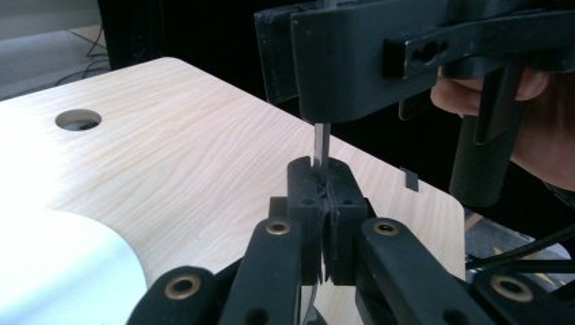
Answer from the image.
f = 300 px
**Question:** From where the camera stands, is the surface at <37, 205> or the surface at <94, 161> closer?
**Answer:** the surface at <37, 205>

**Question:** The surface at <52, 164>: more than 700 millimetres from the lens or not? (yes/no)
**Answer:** no

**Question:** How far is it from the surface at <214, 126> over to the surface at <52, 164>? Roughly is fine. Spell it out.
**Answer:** two hundred three millimetres

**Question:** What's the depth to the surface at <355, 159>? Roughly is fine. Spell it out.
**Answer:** four hundred eighty-seven millimetres

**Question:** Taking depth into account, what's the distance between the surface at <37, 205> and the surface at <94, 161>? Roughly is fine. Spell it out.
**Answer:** seventy-two millimetres

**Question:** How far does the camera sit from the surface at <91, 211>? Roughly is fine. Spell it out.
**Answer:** two hundred eighty-seven millimetres

